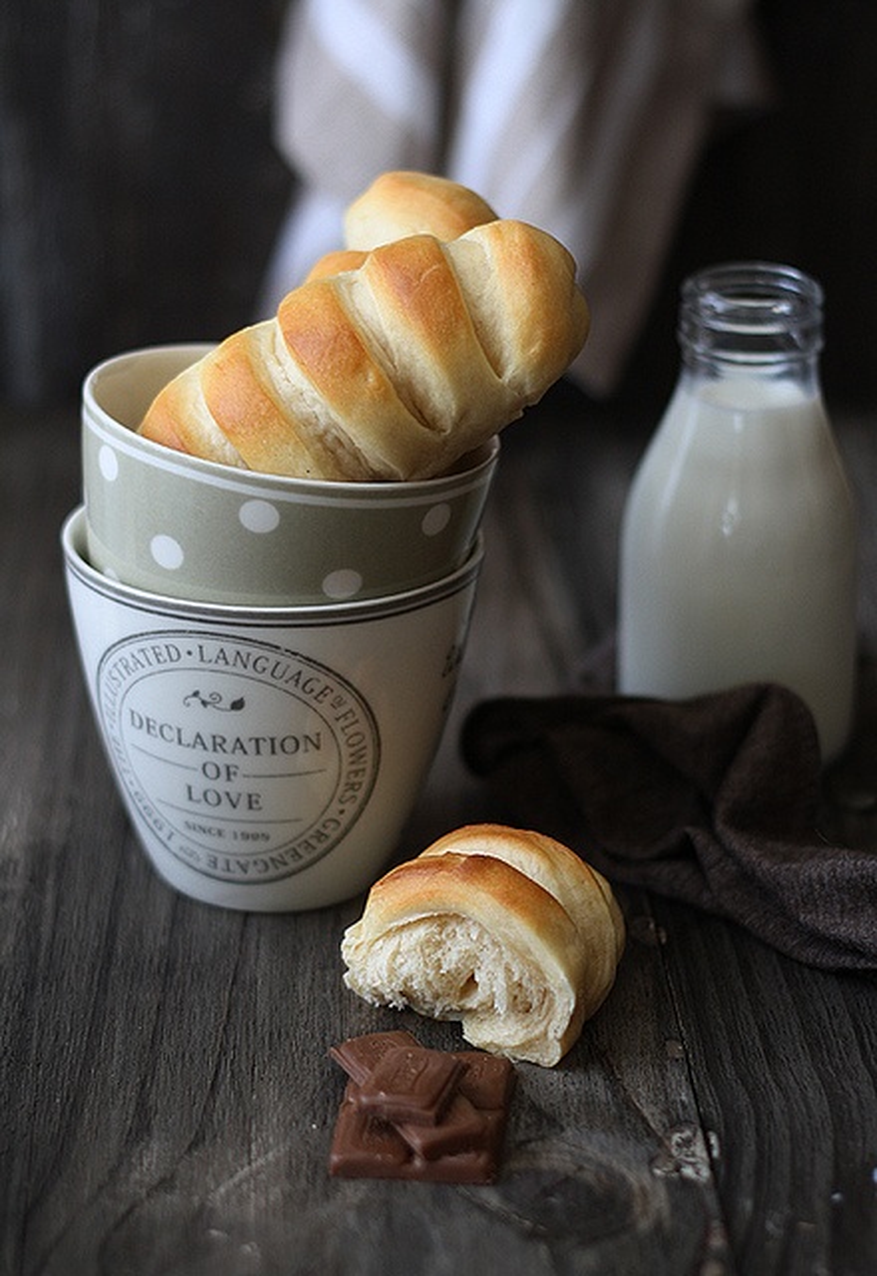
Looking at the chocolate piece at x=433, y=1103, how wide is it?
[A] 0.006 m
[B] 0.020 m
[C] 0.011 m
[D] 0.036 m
[D]
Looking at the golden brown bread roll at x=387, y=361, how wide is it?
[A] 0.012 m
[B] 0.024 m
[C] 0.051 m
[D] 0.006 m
[C]
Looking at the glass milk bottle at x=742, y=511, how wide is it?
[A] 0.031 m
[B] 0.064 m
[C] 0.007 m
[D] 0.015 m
[B]
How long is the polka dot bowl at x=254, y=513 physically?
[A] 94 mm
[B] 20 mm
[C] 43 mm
[A]
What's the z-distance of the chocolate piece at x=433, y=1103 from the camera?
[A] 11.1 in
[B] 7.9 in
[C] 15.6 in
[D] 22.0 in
[D]
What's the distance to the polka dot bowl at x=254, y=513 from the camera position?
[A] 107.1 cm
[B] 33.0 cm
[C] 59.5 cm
[C]
